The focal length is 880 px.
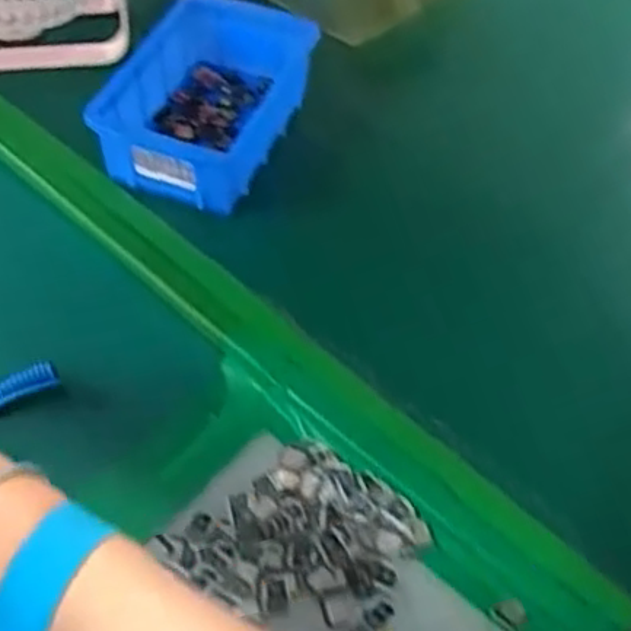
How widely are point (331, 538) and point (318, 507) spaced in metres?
0.016

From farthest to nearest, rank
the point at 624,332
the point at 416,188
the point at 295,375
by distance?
the point at 624,332 → the point at 416,188 → the point at 295,375

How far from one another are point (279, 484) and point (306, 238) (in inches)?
13.93

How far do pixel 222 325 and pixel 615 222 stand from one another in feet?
1.398

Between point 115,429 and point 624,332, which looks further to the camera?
point 624,332

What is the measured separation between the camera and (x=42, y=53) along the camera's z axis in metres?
0.600

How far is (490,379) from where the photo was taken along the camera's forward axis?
861 mm

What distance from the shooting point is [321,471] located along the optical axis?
0.438 meters

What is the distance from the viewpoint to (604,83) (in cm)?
70.2

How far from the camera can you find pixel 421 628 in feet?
1.311

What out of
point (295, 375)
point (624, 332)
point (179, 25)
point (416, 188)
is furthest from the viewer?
point (624, 332)

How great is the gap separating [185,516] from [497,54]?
0.447 meters

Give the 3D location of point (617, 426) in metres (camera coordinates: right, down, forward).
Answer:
(0.291, 0.107, 0.871)

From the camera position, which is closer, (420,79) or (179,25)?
(179,25)

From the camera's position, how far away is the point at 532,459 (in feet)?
2.929

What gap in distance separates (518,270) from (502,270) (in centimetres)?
1.4

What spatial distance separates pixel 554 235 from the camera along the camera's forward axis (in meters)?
0.784

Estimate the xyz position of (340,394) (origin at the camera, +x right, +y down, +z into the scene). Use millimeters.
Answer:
(13, 41, 466)

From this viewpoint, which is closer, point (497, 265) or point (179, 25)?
point (179, 25)

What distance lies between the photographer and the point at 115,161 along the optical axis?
515 millimetres

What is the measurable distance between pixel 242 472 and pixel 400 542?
8.4cm

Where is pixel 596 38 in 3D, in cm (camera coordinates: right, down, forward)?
(21.6, -21.4, 68.6)

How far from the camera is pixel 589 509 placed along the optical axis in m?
0.891
